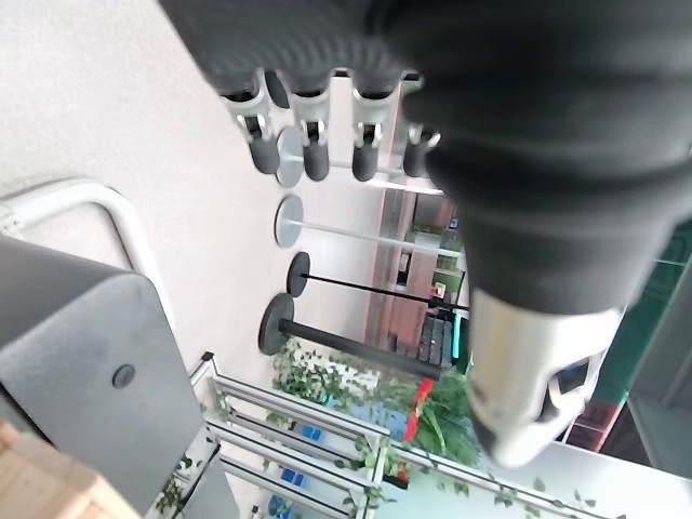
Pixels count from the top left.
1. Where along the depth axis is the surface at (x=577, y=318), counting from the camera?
7.6 centimetres
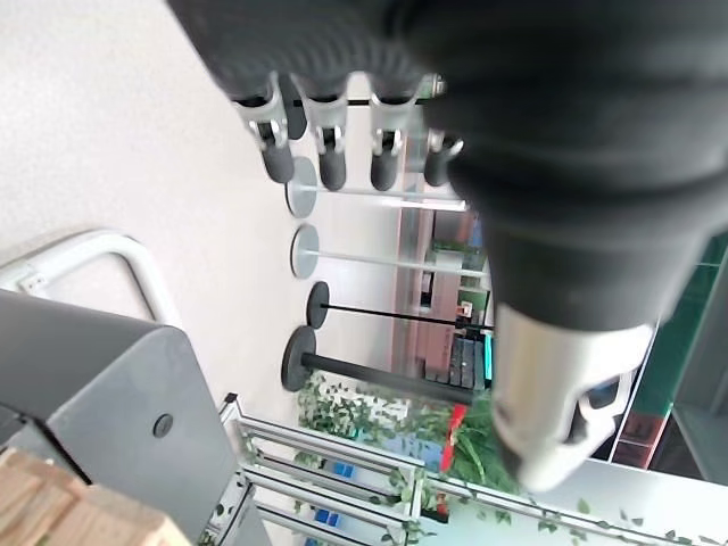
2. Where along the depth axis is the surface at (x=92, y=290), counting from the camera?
75.3 centimetres
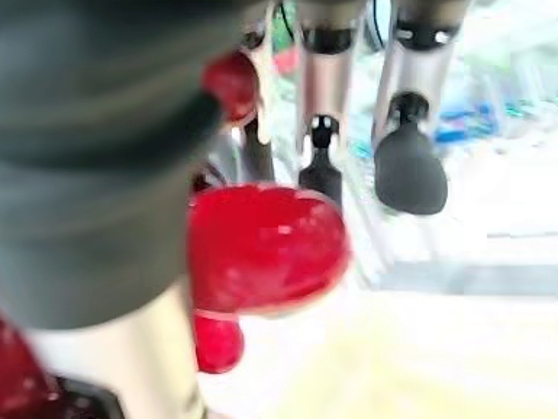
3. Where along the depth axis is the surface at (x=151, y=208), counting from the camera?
7.6 centimetres
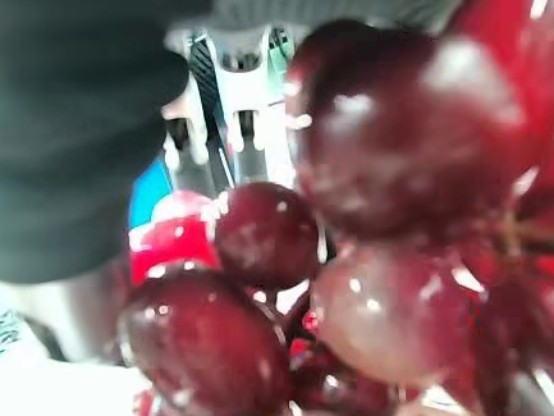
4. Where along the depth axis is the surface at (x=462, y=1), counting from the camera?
9.0 centimetres
